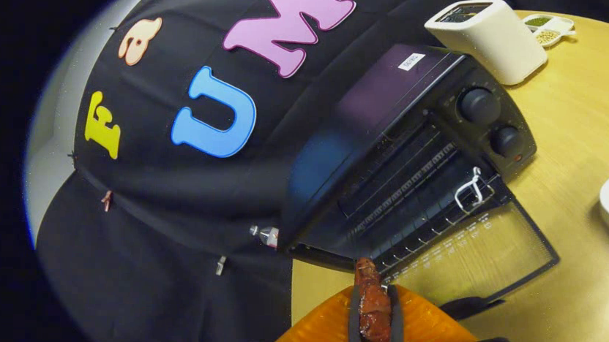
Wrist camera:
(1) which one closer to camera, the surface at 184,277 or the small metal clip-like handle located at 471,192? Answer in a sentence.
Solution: Of the surface at 184,277 and the small metal clip-like handle located at 471,192, the lower depth value goes to the small metal clip-like handle located at 471,192.
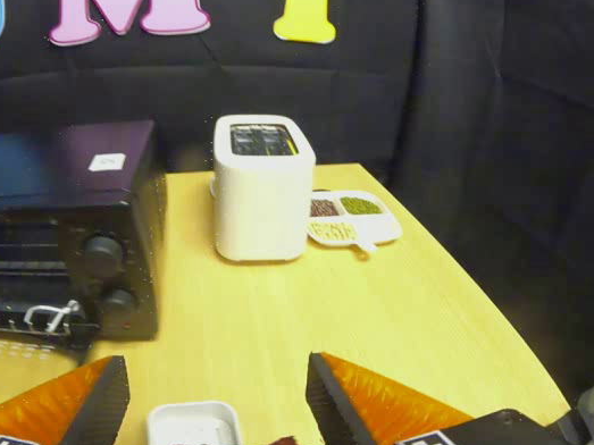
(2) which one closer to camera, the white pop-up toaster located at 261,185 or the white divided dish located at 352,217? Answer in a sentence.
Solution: Of the white pop-up toaster located at 261,185 and the white divided dish located at 352,217, the lower depth value goes to the white pop-up toaster.
